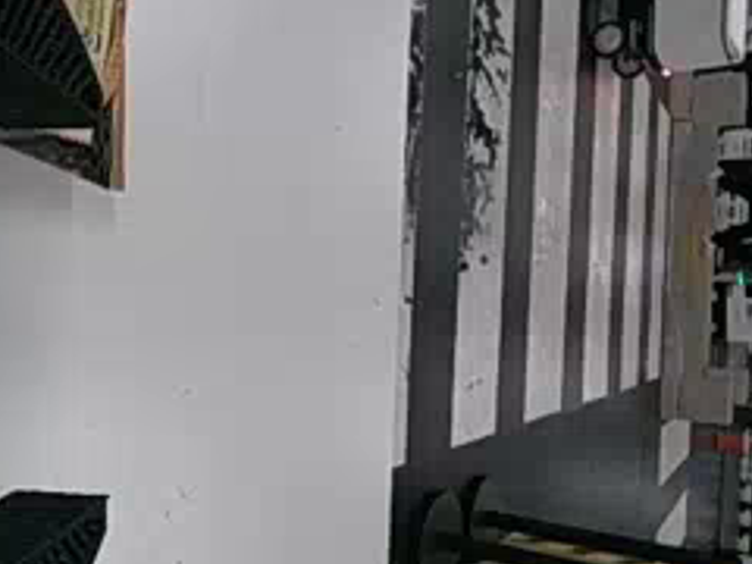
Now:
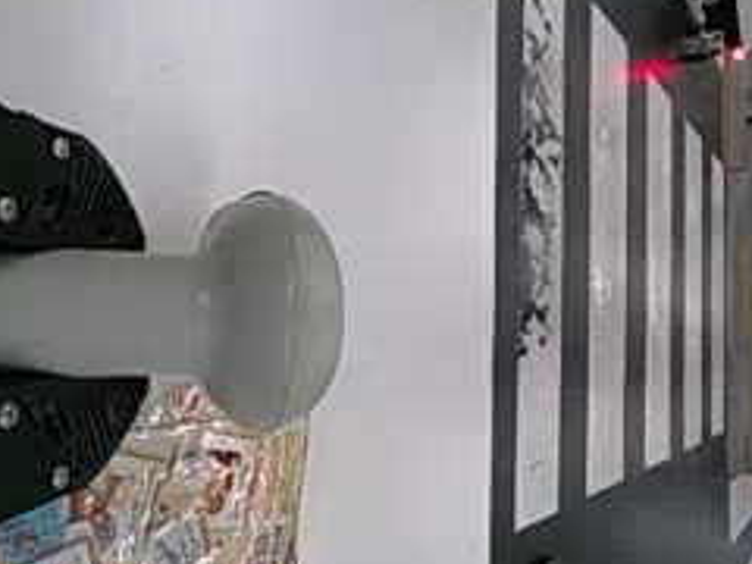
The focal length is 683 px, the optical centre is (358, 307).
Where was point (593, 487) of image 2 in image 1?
[531, 413]
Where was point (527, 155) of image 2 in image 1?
[475, 64]
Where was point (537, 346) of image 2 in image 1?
[478, 263]
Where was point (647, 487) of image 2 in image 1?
[583, 420]
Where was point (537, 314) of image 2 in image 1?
[479, 231]
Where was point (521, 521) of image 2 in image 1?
[458, 438]
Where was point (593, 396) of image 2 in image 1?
[534, 323]
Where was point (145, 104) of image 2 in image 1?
out of view
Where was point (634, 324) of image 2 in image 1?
[576, 258]
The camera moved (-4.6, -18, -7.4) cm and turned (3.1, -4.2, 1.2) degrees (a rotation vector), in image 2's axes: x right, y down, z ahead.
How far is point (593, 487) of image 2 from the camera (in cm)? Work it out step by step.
In image 1: (531, 413)
Lens distortion: small
With the camera's turn undone = (531, 413) rotated by (-3.1, 4.2, -1.2) degrees = (590, 450)
Disparity in y = 450 - 487 = -37 px
Pixels from centre = 450 - 307 = 143 px
Depth = (focal length * move down - pixels from centre * move ahead) / disparity = (683 * (-18) - 143 * (-7.4)) / (-37) = (-12294 - (-1058.2)) / (-37) = -11235.8 / (-37) = 303.7 cm
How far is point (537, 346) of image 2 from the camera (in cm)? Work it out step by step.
In image 1: (478, 263)
Lens distortion: small
With the camera's turn undone = (478, 263) rotated by (-3.1, 4.2, -1.2) degrees = (529, 297)
Disparity in y = 297 - 346 = -49 px
Pixels from centre = 297 - 307 = -10 px
Depth = (focal length * move down - pixels from centre * move ahead) / disparity = (683 * (-18) - (-10) * (-7.4)) / (-49) = (-12294 - 74) / (-49) = -12368 / (-49) = 252.4 cm
